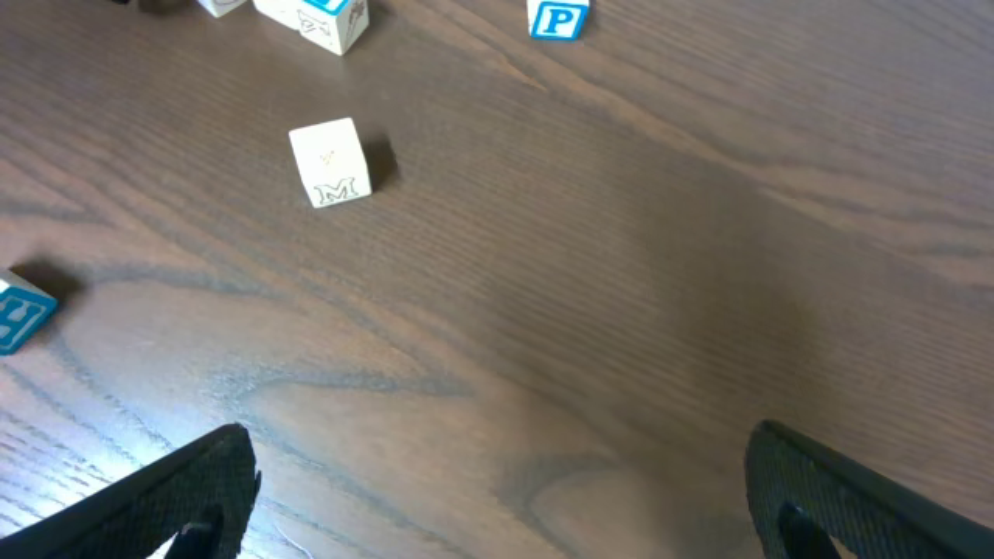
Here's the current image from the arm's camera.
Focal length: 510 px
How much more forward travel do the fingers need to be level with the cube @ [339, 28]? Answer: Approximately 22.7 cm
Identify whether the block @ [326, 145] is left or right of the gripper in the image. Answer: Left
Measured only along the gripper's pointing direction, how far away from the fingertips is the block @ [326, 145]? Answer: Approximately 17.1 cm
